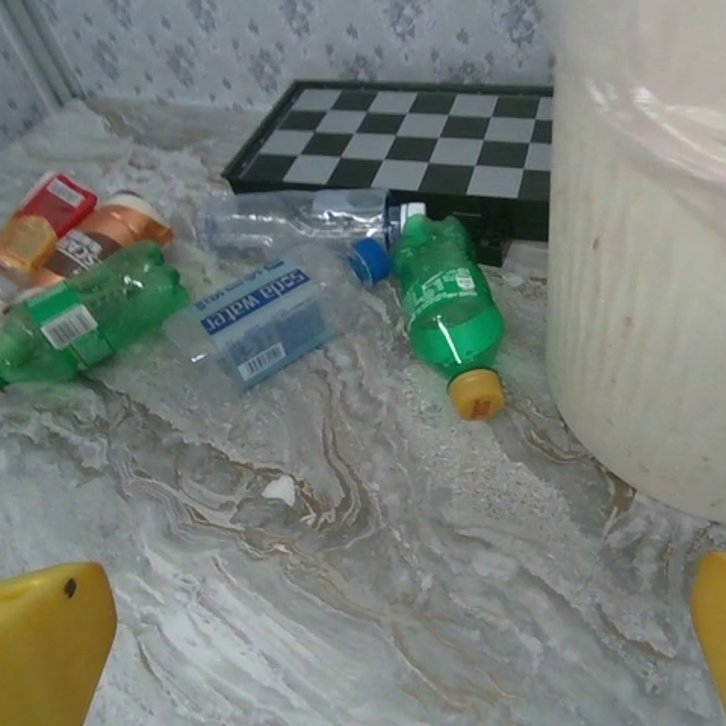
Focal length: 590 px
[request] Please report the up or down distance, in the wrist camera image, between the gripper's pointing line and the bin near (714, 303).
[reply] 0.2 centimeters up.
[request] Would you say the bin near (714, 303) is left or right of the gripper?
[reply] Right.
[request] tcp to the bin near (714, 303) along the approach axis, how far
[reply] Approx. 12.8 centimeters.
